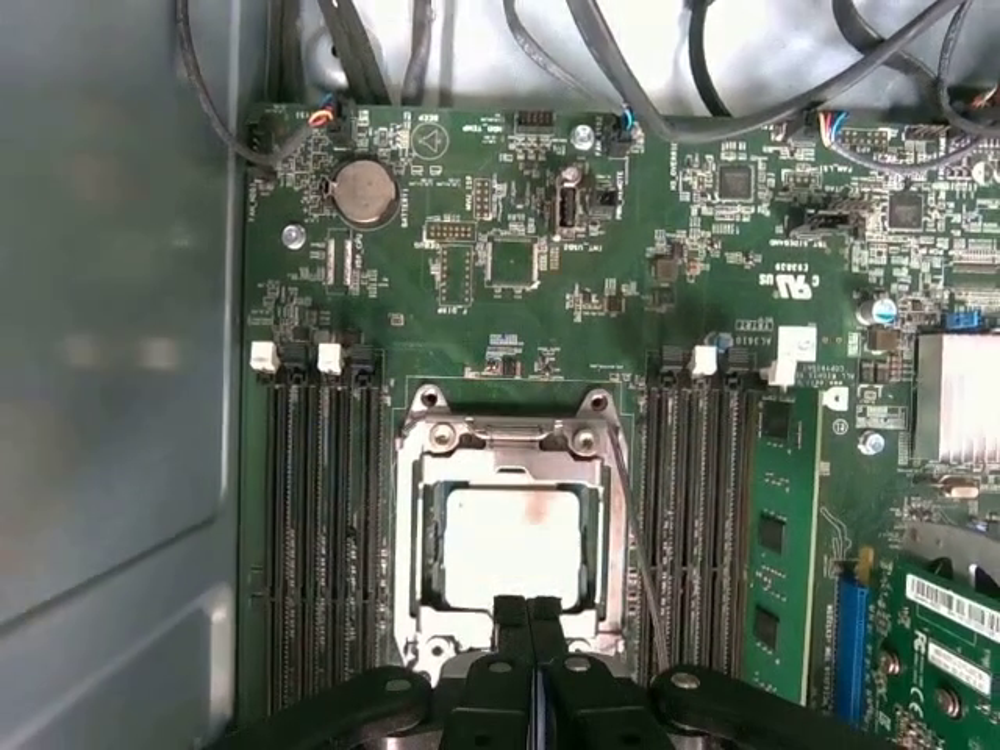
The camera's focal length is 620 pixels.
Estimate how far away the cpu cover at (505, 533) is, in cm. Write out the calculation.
Physical size ≈ 7.6 cm
Opposite edges: (394, 533), (625, 533)
Size in the image = 625 - 394 = 231 px
Depth = focal length × physical size / size in the image = 620 × 7.6 / 231 = 20.4 cm
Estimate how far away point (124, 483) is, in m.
0.144
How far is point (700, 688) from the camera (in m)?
0.106
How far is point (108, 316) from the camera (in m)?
0.137
